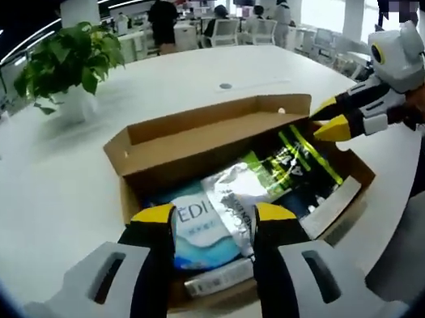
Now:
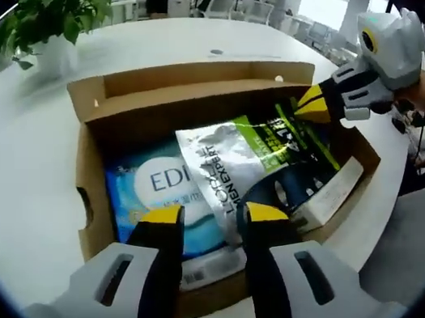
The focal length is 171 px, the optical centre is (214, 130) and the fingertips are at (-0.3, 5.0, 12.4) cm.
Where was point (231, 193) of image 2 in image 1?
[245, 219]
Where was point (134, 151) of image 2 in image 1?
[162, 191]
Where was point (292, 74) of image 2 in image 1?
[292, 105]
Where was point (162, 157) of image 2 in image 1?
[186, 195]
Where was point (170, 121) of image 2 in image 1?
[191, 166]
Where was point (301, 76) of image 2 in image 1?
[300, 107]
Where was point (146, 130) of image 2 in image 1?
[171, 176]
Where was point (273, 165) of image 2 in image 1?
[277, 192]
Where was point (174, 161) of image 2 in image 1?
[195, 198]
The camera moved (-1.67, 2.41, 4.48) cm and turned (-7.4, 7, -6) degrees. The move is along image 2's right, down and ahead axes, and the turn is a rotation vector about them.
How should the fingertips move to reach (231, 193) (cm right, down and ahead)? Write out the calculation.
Same point in image 1: (245, 219)
Lens distortion: too large to triangulate
Estimated depth ≈ 14.1 cm
Right of the camera ≈ 1.5 cm
Down from the camera ≈ 5.5 cm
Offset = (right, down, depth) - fingertips = (1.5, 5.5, 14.1) - (-0.3, 5.0, 12.4) = (1.8, 0.5, 1.7) cm
Between the fingers? no
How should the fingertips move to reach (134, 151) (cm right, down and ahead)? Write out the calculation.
Same point in image 1: (162, 191)
Lens distortion: too large to triangulate
Estimated depth ≈ 16.2 cm
Right of the camera ≈ -8.2 cm
Down from the camera ≈ 2.2 cm
Offset = (right, down, depth) - fingertips = (-8.2, 2.2, 16.2) - (-0.3, 5.0, 12.4) = (-7.9, -2.8, 3.8) cm
Between the fingers? no
